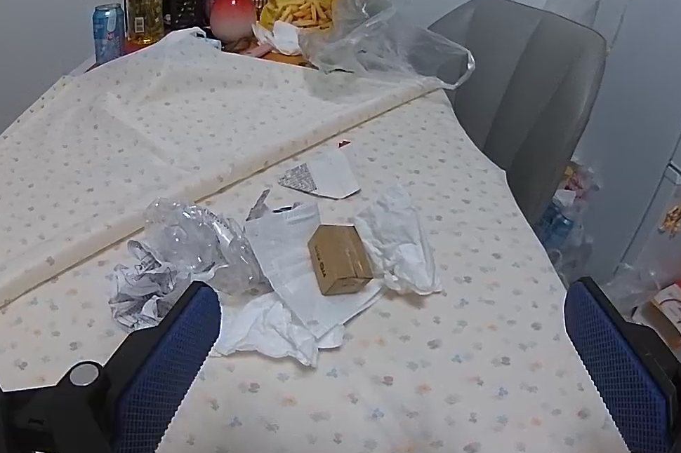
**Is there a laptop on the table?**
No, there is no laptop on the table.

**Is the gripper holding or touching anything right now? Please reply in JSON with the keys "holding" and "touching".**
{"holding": null, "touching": null}

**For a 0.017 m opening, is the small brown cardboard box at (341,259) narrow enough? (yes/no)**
no

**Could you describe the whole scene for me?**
A table covered with a pale, floral-patterned cloth has a small brown cardboard box in the middle, surrounded by crumpled white paper and clear plastic. At the far end are a blue can, a bottle, a yellow bag picturing fries and a clear plastic bag, with a grey chair beside the table. The two blue-padded jaws of a gripper reach in from the lower left and right.

